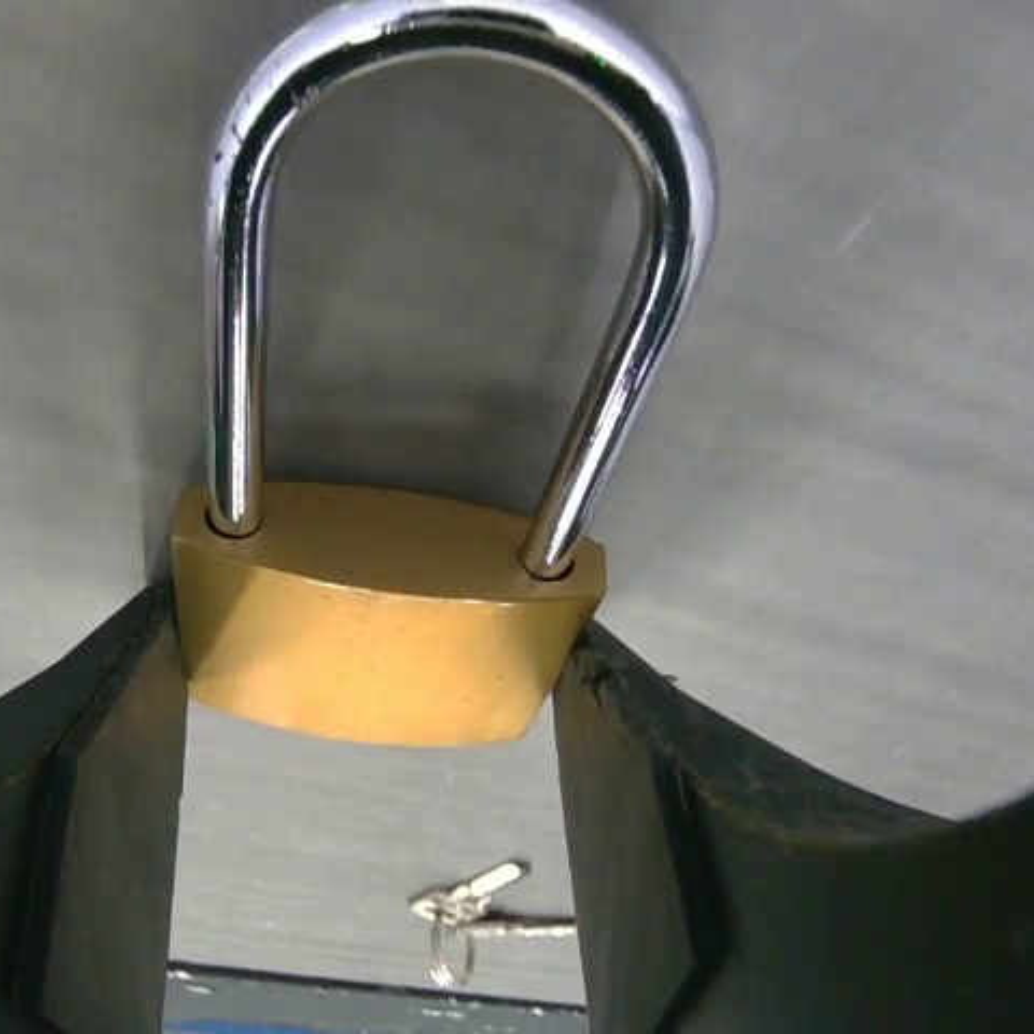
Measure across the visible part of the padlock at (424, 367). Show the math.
Actual size: about 4.7 cm
Edges: (212, 345), (645, 390)
Size in the image = sqrt((645 - 212)^2 + (390 - 345)^2) = 435 px
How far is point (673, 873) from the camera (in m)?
0.083
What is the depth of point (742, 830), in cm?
6.7
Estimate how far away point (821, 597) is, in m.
0.150
